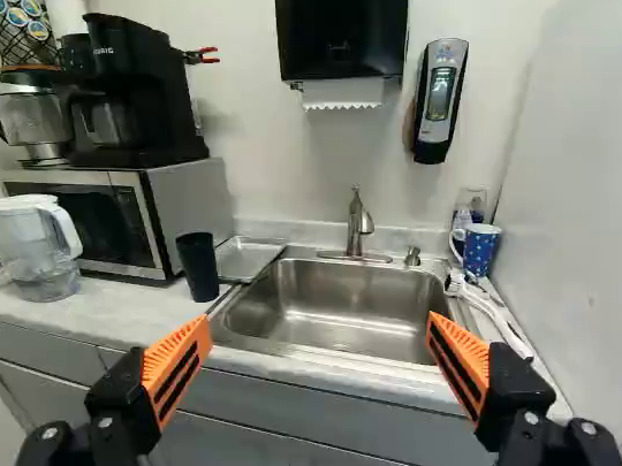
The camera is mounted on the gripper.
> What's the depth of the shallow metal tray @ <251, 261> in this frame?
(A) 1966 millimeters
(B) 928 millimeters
B
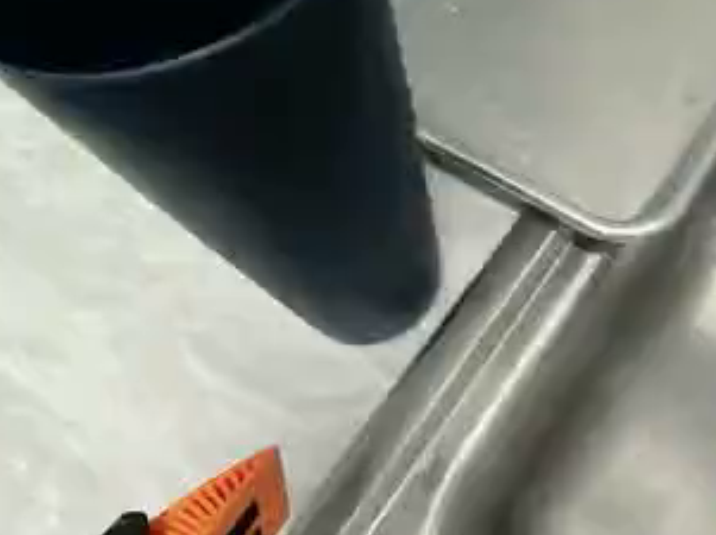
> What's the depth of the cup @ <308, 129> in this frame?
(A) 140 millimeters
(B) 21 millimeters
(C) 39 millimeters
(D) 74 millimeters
A
